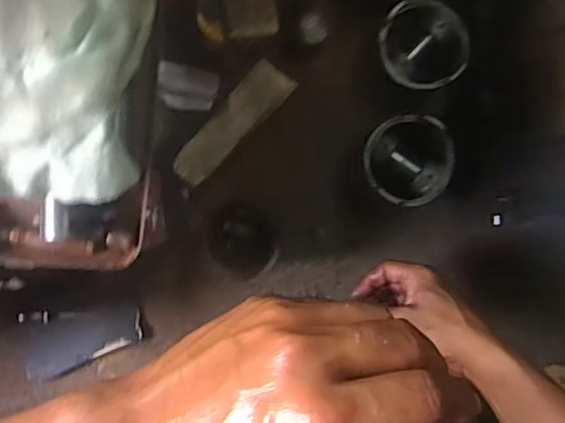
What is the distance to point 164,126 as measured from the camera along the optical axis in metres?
0.614

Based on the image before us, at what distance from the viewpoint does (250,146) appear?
650 millimetres

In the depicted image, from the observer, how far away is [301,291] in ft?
2.143

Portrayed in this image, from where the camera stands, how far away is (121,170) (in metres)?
0.239

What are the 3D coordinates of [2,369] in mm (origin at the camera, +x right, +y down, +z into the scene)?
(-315, 177, 629)

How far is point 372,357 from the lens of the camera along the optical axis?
20.3 cm

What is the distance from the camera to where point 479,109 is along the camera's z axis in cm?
62.4

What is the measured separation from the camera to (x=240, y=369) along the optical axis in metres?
0.197

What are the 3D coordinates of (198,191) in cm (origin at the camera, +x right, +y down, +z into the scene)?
(-9.5, -2.2, 63.8)

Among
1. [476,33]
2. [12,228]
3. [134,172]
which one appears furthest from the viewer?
[476,33]

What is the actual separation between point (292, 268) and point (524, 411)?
291mm

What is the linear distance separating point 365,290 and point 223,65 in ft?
0.945

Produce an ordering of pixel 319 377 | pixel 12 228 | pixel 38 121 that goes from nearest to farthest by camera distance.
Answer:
1. pixel 319 377
2. pixel 38 121
3. pixel 12 228

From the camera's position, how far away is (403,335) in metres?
0.211

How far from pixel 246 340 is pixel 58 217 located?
0.385 feet

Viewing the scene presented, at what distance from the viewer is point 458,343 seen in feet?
1.536

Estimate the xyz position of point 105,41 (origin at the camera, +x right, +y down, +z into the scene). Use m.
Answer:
(-0.071, -0.068, 0.224)

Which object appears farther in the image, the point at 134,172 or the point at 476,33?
the point at 476,33

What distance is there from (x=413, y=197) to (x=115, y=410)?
442 mm

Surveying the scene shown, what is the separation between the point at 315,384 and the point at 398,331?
0.142ft

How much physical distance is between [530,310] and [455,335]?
26.0cm

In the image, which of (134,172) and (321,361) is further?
(134,172)

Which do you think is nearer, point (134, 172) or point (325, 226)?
point (134, 172)
